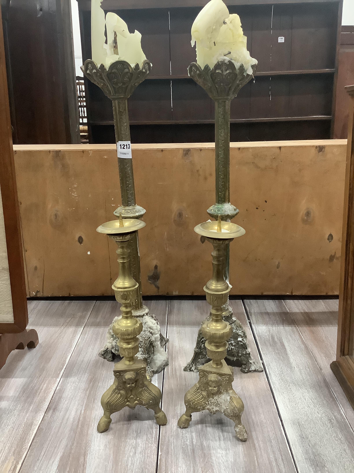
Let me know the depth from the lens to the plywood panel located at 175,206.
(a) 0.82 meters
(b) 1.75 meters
(b) 1.75 meters
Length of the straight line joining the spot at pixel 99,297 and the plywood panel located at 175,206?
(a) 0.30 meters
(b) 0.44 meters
(b) 0.44 meters
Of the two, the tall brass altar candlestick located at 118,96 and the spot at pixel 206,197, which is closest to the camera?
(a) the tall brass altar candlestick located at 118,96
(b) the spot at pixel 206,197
(a) the tall brass altar candlestick located at 118,96
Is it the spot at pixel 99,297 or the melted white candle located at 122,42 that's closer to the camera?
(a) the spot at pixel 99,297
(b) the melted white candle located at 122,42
(b) the melted white candle located at 122,42
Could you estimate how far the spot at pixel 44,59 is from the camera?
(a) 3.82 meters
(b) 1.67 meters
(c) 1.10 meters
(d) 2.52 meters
(d) 2.52 meters
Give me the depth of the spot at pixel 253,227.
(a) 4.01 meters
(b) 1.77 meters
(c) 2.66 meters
(b) 1.77 meters
